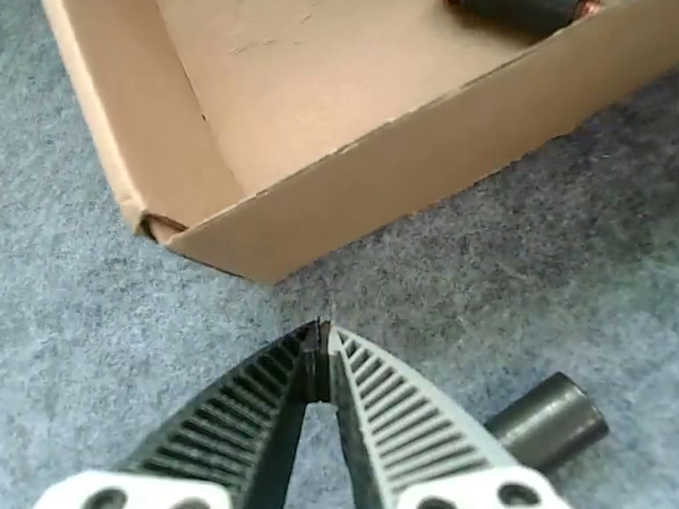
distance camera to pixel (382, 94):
17 centimeters
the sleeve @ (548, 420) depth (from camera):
12 centimeters
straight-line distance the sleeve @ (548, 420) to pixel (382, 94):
11 centimeters
